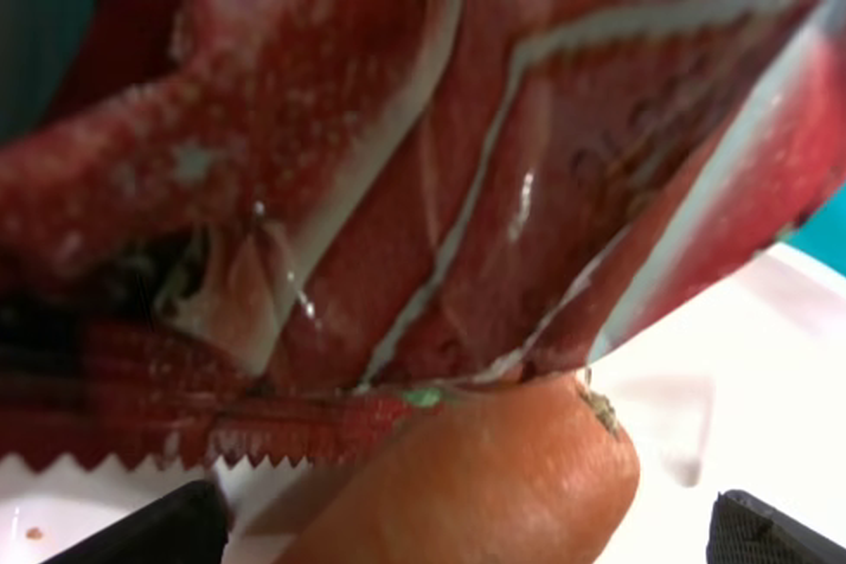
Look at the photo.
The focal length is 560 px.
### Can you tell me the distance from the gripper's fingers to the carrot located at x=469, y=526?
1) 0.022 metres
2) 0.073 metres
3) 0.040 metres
1

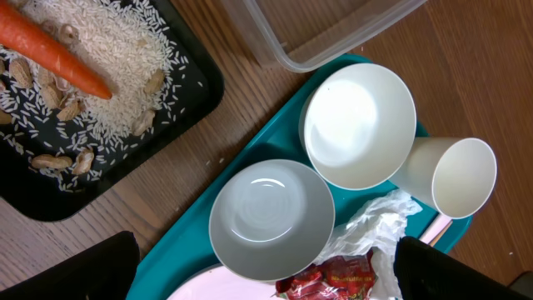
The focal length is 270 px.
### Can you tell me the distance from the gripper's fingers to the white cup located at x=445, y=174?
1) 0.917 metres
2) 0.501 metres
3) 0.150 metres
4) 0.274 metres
4

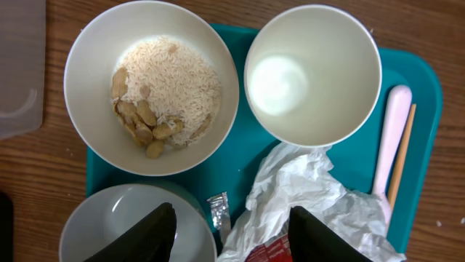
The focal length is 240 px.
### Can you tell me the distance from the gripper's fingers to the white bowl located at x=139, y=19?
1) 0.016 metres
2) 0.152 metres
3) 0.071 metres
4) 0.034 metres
2

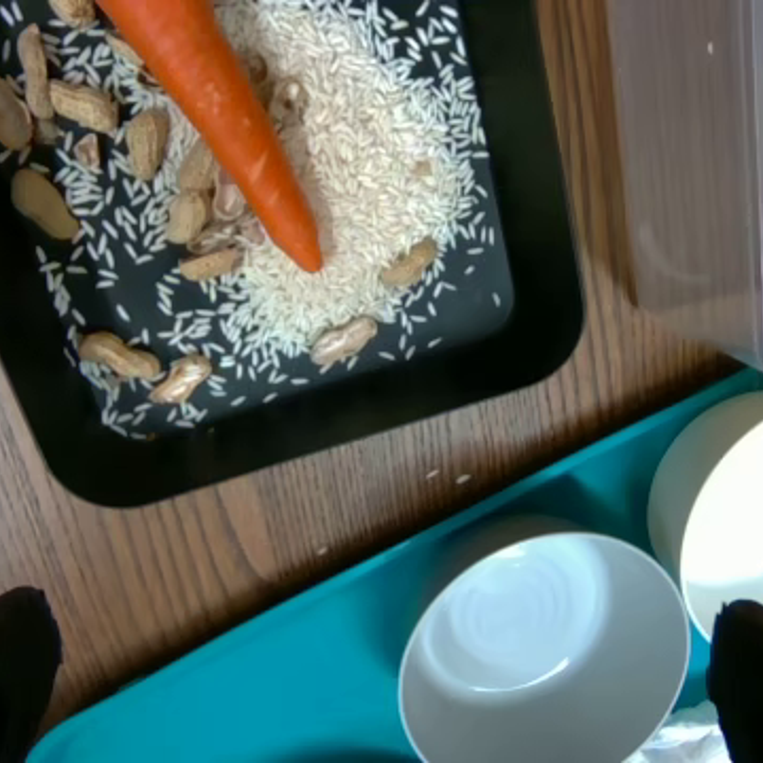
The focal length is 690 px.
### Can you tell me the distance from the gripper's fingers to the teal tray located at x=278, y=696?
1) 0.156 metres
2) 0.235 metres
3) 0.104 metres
2

